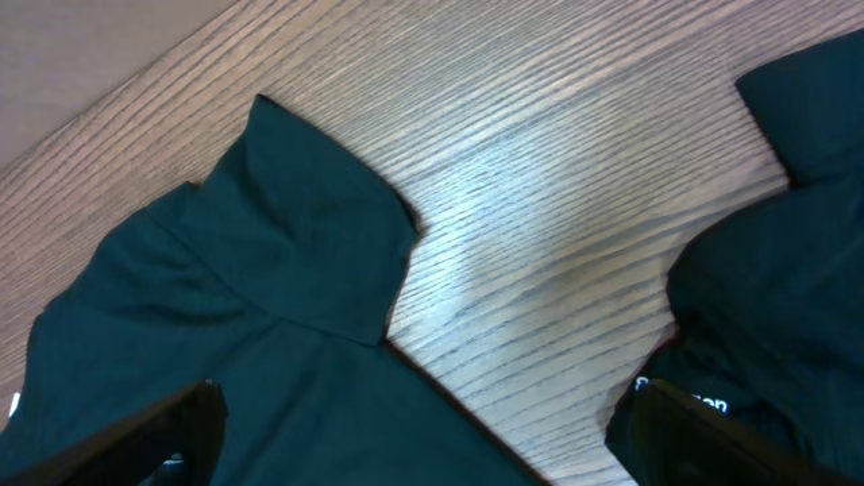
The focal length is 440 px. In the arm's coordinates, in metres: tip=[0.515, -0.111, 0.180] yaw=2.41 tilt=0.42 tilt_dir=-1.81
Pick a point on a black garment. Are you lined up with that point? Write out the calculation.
Black garment: at (763, 355)
Spot straight below the gripper: (491, 280)
Gap right in the image: about 0.145 m
Gap up in the image: about -0.034 m
Image right, in the arm's axes = (cos(yaw), sin(yaw)) = (cos(2.41), sin(2.41)) = (-0.744, 0.668)
Image up, in the arm's axes = (-sin(yaw), cos(yaw)) = (-0.668, -0.744)
Move = gap right * image right + gap up * image up = 0.145 * (-0.744, 0.668) + (-0.034) * (-0.668, -0.744) = (-0.085, 0.122) m
New position = tip + move = (0.515, -0.111) + (-0.085, 0.122) = (0.430, 0.011) m
Distance to move = sqrt((-0.085)^2 + 0.122^2) = 0.149 m
Lined up (within 0.02 m)? 0.149 >= 0.02, so no
